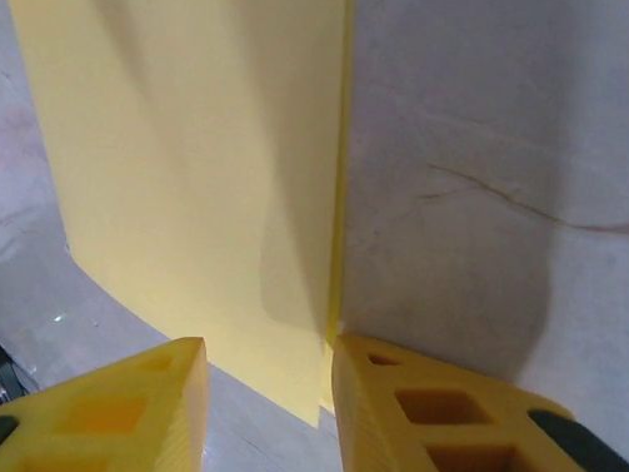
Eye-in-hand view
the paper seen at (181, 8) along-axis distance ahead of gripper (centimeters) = 2.1
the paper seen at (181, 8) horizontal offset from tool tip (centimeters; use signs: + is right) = -1.5
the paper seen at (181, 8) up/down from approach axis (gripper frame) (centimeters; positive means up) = 6.1
